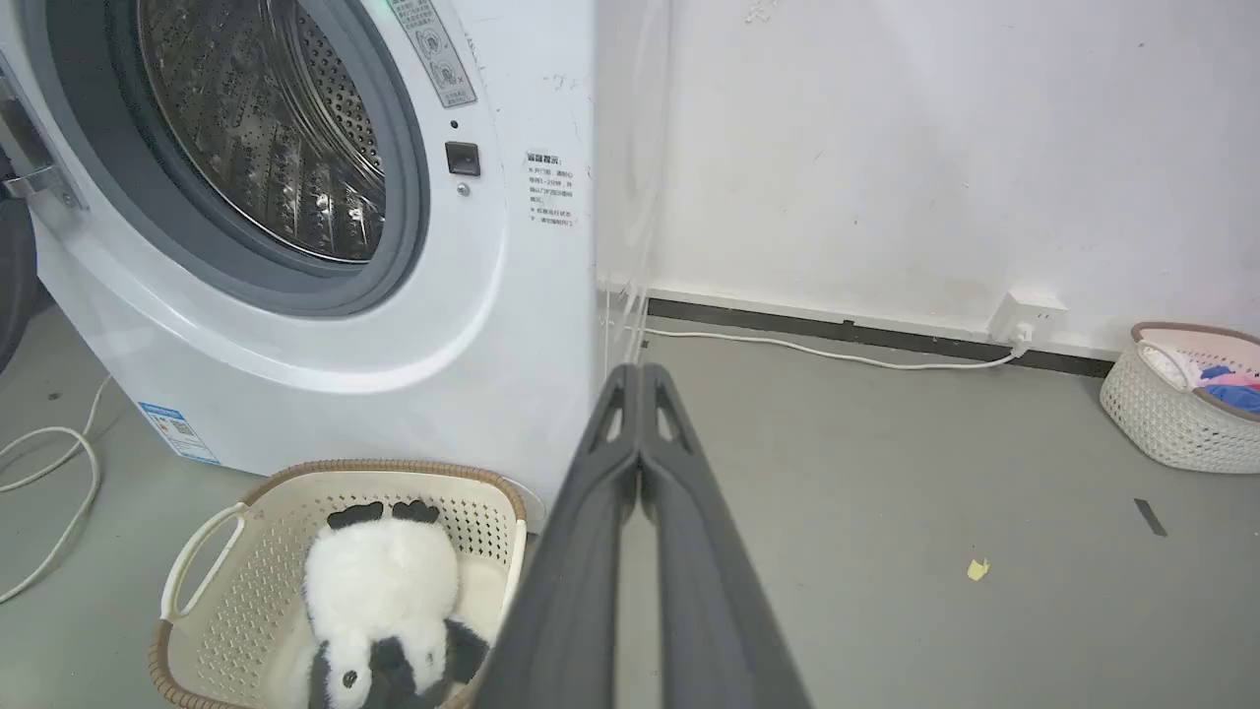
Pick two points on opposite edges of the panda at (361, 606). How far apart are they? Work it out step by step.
Actual span ≈ 13.5 cm
Edge pixels: (307, 609), (454, 602)
Span in the image = √((454 - 307)² + (609 - 602)²) = 147 px
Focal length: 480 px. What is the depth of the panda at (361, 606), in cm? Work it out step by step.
Distance from the camera = focal length · actual span / span in the image = 480 · 13.5 / 147 = 44.1 cm
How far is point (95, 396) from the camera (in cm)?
76.4
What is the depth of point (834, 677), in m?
0.516
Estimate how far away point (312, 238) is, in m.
0.573
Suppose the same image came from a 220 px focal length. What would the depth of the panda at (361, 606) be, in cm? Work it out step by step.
Distance from the camera = focal length · actual span / span in the image = 220 · 13.5 / 147 = 20.2 cm
